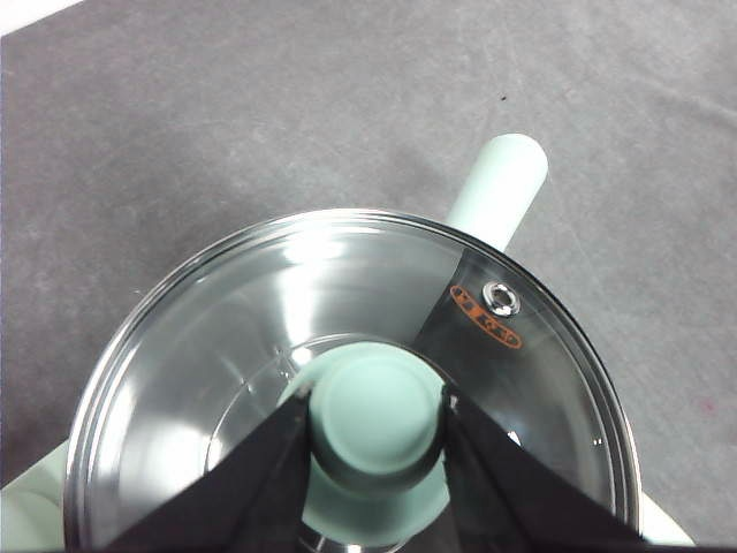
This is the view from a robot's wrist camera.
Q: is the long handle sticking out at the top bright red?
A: no, that handle is a pale mint green.
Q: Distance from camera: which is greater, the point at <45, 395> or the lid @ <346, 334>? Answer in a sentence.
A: Of the point at <45, 395> and the lid @ <346, 334>, the more distant from the viewpoint is the point at <45, 395>.
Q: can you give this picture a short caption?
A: gripper at a glass lid's knob
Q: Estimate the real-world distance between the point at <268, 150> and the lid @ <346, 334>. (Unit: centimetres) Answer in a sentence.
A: The real-world distance between the point at <268, 150> and the lid @ <346, 334> is approximately 22.5 cm.
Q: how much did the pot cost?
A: i can't tell the price from a photo.
